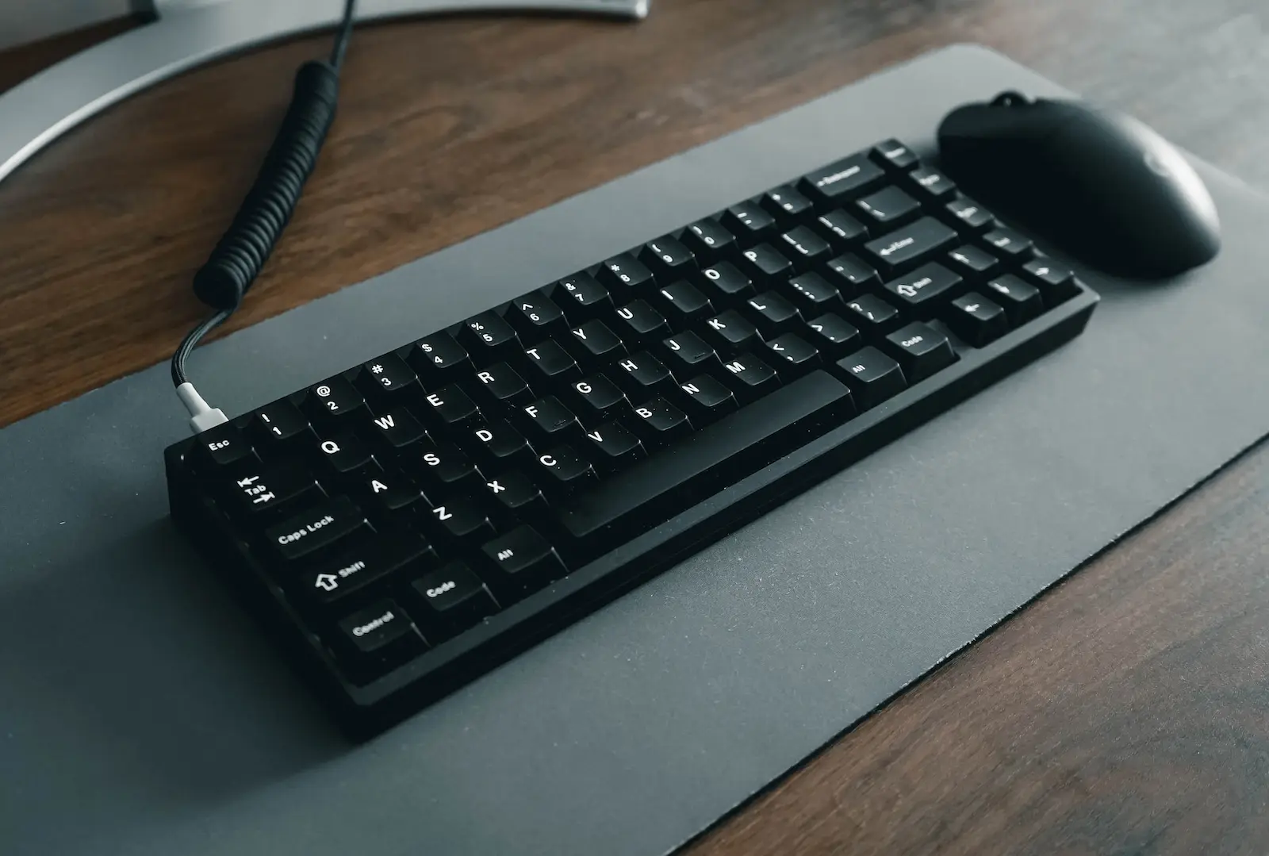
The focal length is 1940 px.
**What would the black computer mouse at x=1084, y=182 measure tip to tip?
Options: 3.0 inches | 4.5 inches**
4.5 inches

**checking depth order, the black computer mouse at x=1084, y=182 or the keyboard keycap at x=707, y=460 nearer the camera?
Options: the keyboard keycap | the black computer mouse**
the keyboard keycap

**Camera-to-black mechanical keyboard at x=611, y=426 range?
Options: 34.7 inches | 24.2 inches | 49.7 inches | 16.9 inches**
24.2 inches

**Let's figure out how wide the black computer mouse at x=1084, y=182 is.
Options: 18.0 inches | 4.4 inches | 2.2 inches | 8.9 inches**
2.2 inches

